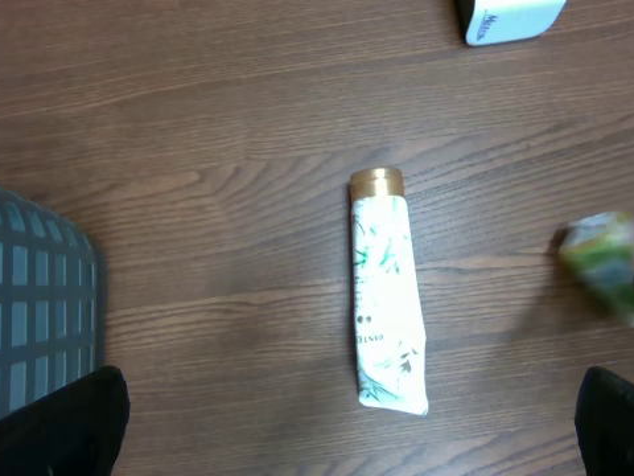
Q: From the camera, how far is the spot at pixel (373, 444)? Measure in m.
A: 0.379 m
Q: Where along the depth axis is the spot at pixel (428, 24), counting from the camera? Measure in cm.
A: 43.0 cm
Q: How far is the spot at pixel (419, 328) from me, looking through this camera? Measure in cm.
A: 35.6 cm
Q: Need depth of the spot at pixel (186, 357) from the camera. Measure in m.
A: 0.397 m
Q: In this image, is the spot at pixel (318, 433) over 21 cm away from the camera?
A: yep
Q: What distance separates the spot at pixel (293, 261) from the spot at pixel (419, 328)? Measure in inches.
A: 5.1 in
